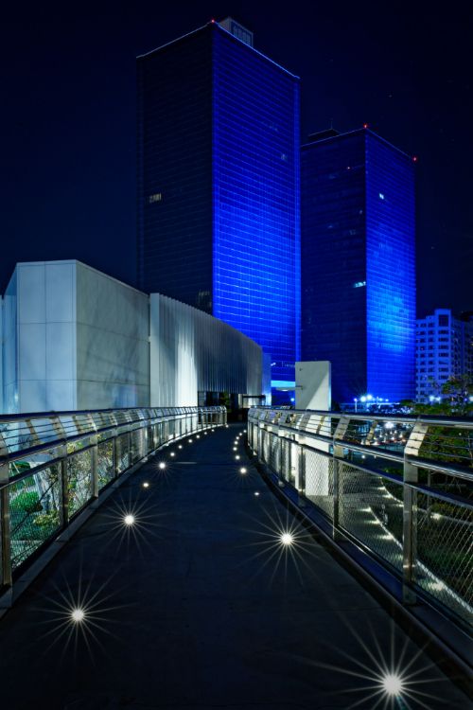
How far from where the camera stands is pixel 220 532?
20.6ft

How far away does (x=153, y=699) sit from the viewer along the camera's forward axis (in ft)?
9.08

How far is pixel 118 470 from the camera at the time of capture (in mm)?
10133

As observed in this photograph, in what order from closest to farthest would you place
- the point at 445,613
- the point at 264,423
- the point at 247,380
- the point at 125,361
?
the point at 445,613 < the point at 264,423 < the point at 125,361 < the point at 247,380

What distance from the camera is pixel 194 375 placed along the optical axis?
37500mm

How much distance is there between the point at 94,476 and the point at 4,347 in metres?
23.1

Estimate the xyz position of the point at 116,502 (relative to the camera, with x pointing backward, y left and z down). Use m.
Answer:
(-8.03, 1.67, 2.06)

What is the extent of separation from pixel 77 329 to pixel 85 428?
13772 millimetres

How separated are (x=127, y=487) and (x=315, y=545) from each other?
15.1 ft

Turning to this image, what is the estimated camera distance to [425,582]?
4.05 m

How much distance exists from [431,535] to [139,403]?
24458mm

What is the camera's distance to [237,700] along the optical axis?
9.05ft

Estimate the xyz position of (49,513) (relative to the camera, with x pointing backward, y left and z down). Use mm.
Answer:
(-5773, 1880, 1594)

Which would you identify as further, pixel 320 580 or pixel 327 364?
pixel 327 364

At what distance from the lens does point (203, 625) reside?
3670 mm

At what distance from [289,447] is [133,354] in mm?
19157

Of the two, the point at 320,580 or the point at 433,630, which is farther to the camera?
the point at 320,580

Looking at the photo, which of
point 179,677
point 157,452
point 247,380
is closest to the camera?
point 179,677

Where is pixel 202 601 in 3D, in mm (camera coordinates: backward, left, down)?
(-4109, 240, 1765)

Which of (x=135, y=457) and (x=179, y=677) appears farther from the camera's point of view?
(x=135, y=457)

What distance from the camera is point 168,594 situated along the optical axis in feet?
13.9

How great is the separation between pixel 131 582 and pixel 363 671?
6.88 ft

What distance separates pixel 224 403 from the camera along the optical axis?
46.6m
